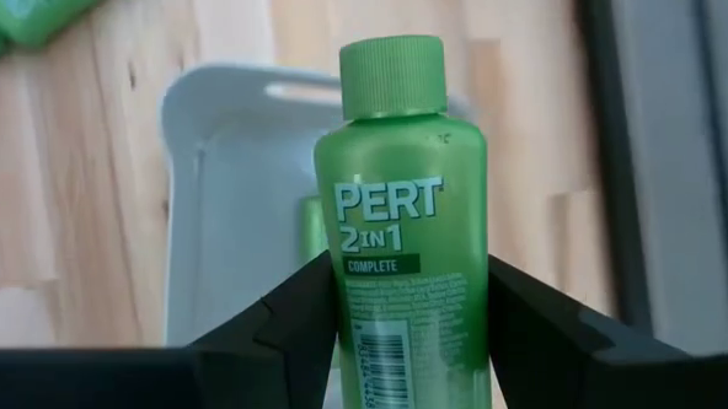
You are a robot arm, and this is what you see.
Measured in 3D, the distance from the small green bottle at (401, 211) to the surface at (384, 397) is 4 centimeters.
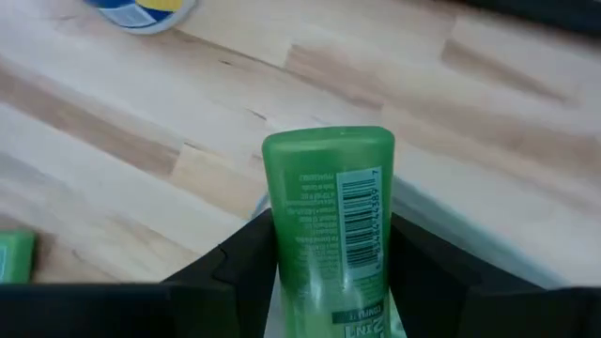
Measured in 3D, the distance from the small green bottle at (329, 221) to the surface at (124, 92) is 29 centimeters.
